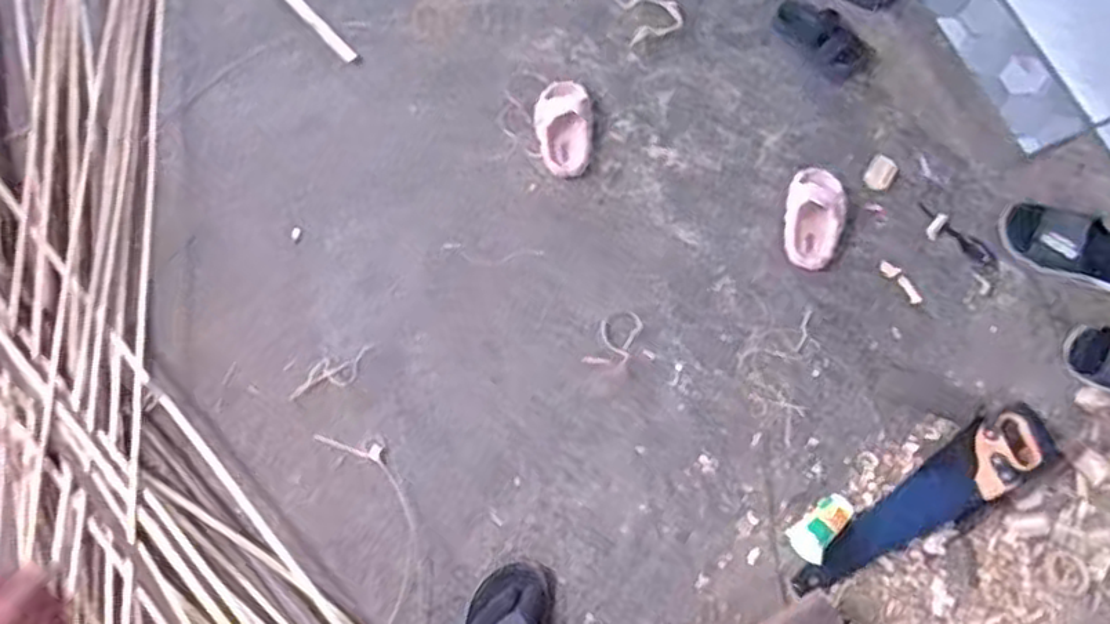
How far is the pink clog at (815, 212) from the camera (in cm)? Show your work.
Opposite edges: (820, 168), (809, 270)
Actual size ~ 18.0 cm
Size in the image = sqrt((820 - 809)**2 + (270 - 168)**2) = 103 px
Focal length ~ 890 px
Distance = focal length * actual size / size in the image = 890 * 18.0 / 103 = 155.5 cm
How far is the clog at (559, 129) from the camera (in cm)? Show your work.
Opposite edges: (561, 80), (566, 178)
Actual size ~ 17.8 cm
Size in the image = sqrt((566 - 561)**2 + (178 - 80)**2) = 98 px
Distance = focal length * actual size / size in the image = 890 * 17.8 / 98 = 161.7 cm
